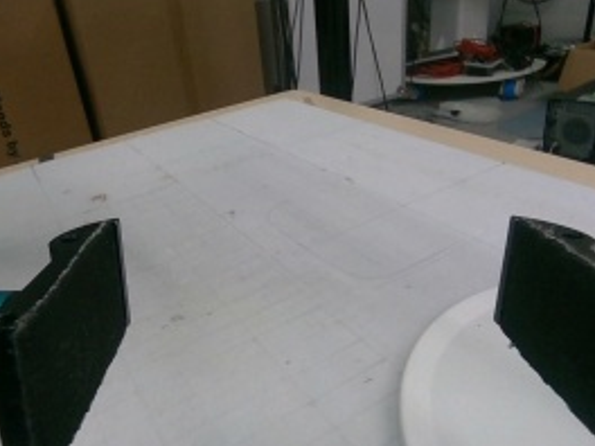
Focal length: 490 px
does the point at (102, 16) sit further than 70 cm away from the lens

Yep

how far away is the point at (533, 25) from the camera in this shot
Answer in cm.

Roughly 346.3 cm from the viewpoint.

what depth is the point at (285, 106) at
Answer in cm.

Its depth is about 72.4 cm.

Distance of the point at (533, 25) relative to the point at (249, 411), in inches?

Best guess: 152.8 in.

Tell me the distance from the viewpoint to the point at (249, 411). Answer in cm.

About 24.2 cm.

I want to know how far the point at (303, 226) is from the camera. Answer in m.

Looks like 0.405 m.

